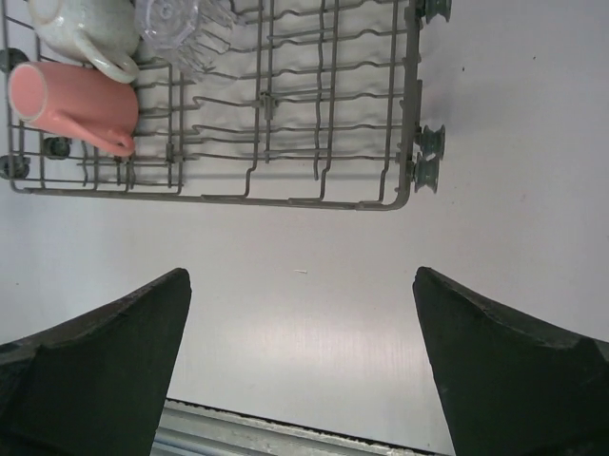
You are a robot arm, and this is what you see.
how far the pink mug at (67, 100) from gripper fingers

0.360 meters

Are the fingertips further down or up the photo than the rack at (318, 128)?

down

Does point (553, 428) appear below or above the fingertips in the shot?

below

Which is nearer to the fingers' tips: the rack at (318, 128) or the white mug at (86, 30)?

the rack

